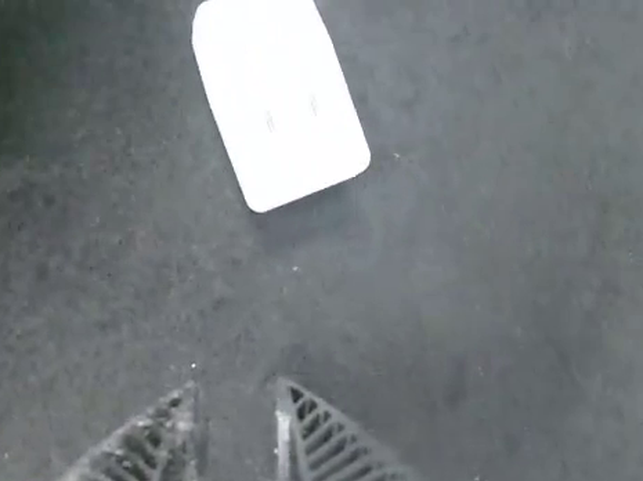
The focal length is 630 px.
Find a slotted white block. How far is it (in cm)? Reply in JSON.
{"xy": [281, 104], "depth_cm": 15.2}
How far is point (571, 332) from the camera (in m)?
0.196
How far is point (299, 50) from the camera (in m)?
0.151
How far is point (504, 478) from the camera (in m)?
0.197
